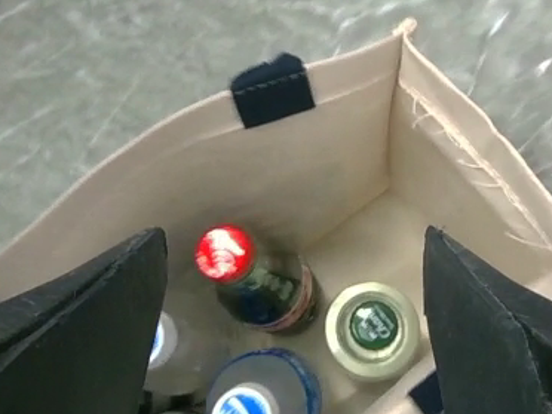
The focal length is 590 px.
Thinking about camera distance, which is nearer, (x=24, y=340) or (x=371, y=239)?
(x=24, y=340)

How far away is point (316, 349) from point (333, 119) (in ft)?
0.777

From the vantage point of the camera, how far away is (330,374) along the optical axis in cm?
47.3

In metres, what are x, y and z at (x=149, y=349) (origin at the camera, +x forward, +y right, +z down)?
(0.137, -0.029, 0.032)

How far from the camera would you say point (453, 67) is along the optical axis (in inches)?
20.98

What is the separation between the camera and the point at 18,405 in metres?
0.080

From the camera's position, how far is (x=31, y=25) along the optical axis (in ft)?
2.003

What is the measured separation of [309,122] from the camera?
30.4 cm

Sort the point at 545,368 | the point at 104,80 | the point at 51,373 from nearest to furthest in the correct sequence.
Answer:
the point at 545,368, the point at 51,373, the point at 104,80

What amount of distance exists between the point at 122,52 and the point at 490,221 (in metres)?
0.422

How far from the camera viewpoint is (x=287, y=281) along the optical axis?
1.121 feet

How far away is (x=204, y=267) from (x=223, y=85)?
0.327 m

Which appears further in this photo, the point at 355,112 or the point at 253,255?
the point at 355,112

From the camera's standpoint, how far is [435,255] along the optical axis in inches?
5.05

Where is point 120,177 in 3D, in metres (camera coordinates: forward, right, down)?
(0.294, -0.076, -0.015)

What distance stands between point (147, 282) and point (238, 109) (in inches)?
6.40

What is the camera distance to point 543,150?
19.80 inches

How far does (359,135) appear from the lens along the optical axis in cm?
34.4

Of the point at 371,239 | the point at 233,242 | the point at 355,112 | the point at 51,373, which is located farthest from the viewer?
the point at 371,239

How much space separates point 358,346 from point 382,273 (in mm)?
144

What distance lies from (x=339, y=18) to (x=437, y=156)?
0.956 feet

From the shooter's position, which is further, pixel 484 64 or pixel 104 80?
pixel 104 80

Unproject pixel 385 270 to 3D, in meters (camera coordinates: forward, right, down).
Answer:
(0.496, 0.093, 0.054)
